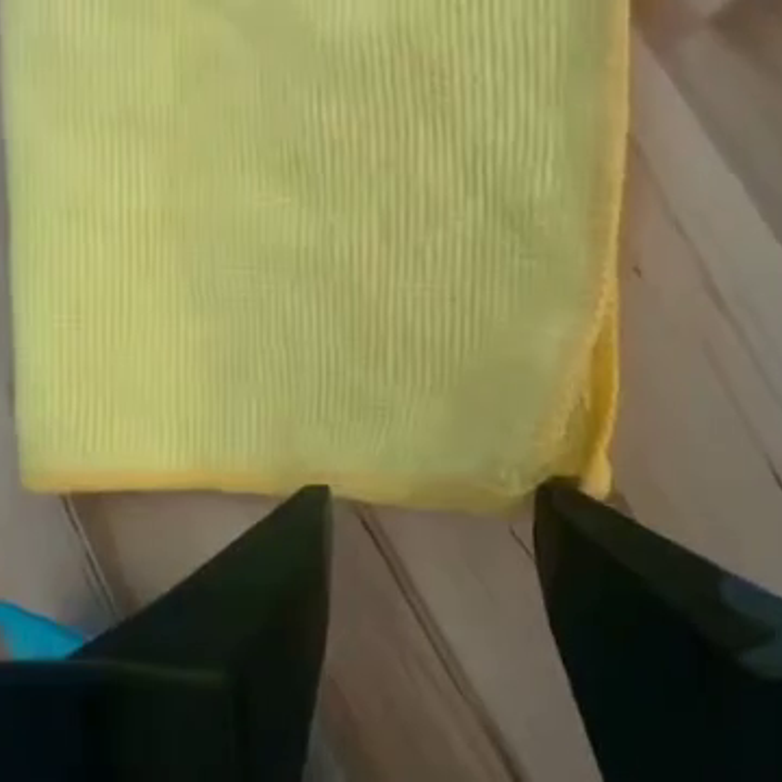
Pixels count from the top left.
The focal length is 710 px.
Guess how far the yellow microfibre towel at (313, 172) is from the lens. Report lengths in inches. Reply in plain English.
It's 5.7 inches away.
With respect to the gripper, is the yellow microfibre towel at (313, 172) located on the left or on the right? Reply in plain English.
I'd say left.
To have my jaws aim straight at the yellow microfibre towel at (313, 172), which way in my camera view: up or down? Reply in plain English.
Shift up, then it points at the yellow microfibre towel at (313, 172).
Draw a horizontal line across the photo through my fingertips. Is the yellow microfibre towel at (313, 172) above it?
Yes.
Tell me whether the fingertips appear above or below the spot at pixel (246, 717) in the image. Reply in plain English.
In the image, the fingertips are above the spot at pixel (246, 717).
